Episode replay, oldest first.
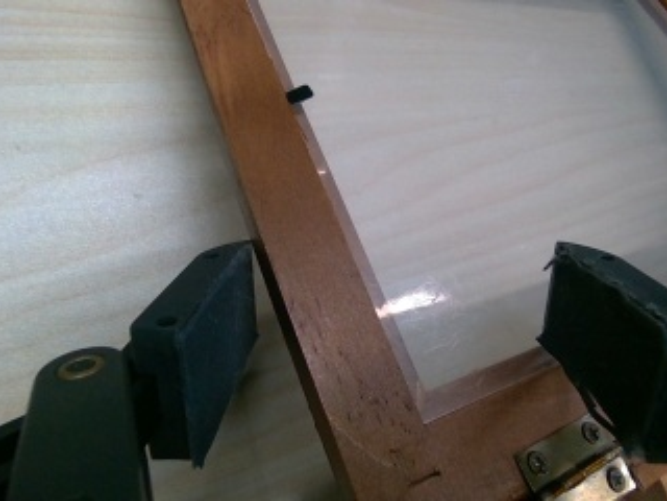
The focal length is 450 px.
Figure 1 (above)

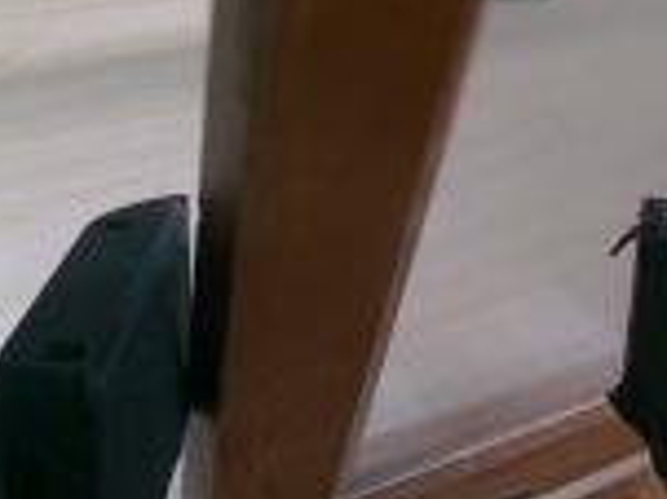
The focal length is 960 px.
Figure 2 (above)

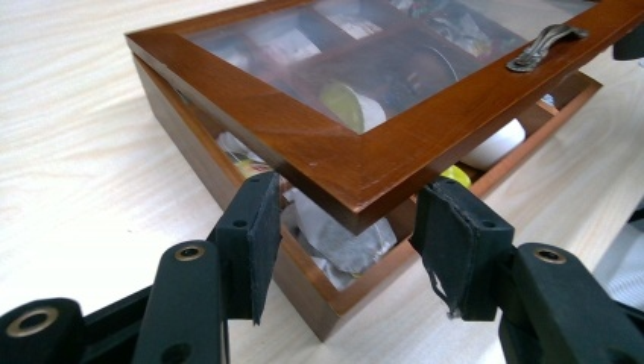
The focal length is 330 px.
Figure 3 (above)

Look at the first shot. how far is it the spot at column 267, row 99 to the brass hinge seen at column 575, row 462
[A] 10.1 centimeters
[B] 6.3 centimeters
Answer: [A] 10.1 centimeters
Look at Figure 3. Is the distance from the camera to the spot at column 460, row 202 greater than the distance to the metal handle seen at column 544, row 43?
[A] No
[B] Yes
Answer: [A] No
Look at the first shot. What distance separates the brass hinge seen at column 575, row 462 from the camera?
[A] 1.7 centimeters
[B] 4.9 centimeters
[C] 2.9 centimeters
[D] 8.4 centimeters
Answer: [D] 8.4 centimeters
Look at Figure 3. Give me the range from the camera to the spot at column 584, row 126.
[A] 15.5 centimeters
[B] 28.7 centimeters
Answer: [B] 28.7 centimeters
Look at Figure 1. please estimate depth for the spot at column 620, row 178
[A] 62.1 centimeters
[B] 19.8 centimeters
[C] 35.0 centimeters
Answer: [B] 19.8 centimeters
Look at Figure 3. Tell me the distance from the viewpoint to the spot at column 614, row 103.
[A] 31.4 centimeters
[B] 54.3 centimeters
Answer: [A] 31.4 centimeters
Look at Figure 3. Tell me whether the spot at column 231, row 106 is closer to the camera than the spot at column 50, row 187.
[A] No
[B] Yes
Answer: [B] Yes
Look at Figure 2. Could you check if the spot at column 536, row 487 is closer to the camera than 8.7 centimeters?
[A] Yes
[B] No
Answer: [B] No
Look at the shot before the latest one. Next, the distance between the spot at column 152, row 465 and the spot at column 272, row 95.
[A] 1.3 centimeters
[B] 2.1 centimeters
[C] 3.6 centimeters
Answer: [C] 3.6 centimeters
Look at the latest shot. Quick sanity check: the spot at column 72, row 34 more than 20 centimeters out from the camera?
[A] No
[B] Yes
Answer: [B] Yes
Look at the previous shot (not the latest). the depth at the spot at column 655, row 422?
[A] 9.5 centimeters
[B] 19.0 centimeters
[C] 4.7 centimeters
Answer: [A] 9.5 centimeters
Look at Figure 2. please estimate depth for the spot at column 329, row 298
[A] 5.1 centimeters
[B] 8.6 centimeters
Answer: [B] 8.6 centimeters
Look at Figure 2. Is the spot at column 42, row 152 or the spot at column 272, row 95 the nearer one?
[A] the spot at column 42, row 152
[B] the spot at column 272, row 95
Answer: [B] the spot at column 272, row 95
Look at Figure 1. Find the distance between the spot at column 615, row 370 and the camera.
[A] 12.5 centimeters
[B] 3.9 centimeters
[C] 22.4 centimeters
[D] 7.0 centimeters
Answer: [D] 7.0 centimeters
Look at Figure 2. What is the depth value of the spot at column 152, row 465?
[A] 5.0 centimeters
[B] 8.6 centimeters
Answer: [B] 8.6 centimeters
